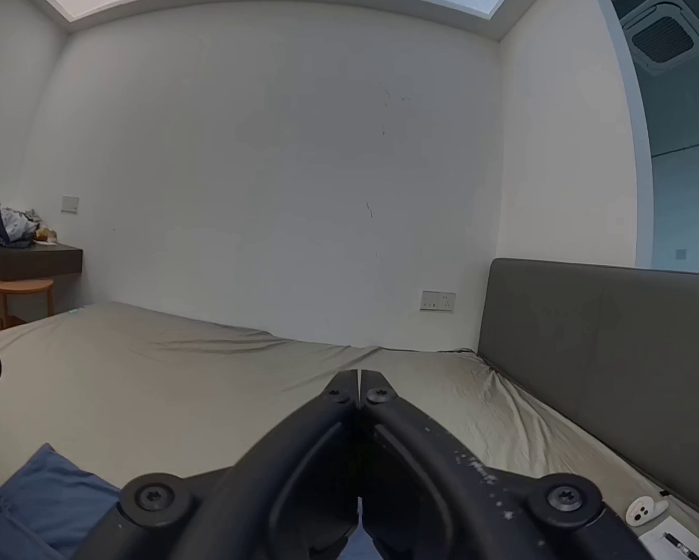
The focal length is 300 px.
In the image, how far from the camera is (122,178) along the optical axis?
1.24 m

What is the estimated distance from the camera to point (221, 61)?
120.2cm

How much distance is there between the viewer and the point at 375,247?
53.85 inches

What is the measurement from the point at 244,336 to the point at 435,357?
0.88 m

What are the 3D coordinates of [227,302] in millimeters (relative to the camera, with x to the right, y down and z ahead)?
(-587, 119, 1355)

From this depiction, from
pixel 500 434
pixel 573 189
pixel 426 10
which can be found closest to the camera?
pixel 500 434

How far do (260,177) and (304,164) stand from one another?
217 mm

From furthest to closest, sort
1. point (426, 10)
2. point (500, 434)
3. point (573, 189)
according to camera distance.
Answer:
point (426, 10) > point (573, 189) > point (500, 434)

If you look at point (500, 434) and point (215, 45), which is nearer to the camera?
point (500, 434)

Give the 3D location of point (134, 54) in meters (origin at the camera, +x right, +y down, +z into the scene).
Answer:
(-1.369, -1.317, 1.140)

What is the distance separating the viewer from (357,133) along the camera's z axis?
130.0 centimetres

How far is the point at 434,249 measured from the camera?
1386 millimetres

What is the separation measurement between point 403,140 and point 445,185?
0.998 feet

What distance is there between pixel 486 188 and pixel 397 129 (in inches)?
21.86

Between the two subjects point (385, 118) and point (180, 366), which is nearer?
point (180, 366)

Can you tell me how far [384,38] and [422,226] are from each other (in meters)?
1.07

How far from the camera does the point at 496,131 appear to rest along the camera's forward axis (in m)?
1.33

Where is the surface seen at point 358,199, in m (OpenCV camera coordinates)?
(0.042, -0.373, 1.337)

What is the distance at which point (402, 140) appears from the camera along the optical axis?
1.32 metres

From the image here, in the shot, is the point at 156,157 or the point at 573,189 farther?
the point at 156,157

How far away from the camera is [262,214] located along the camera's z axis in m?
1.32

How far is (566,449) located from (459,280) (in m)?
0.96

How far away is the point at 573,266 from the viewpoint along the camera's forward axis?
80.4 cm
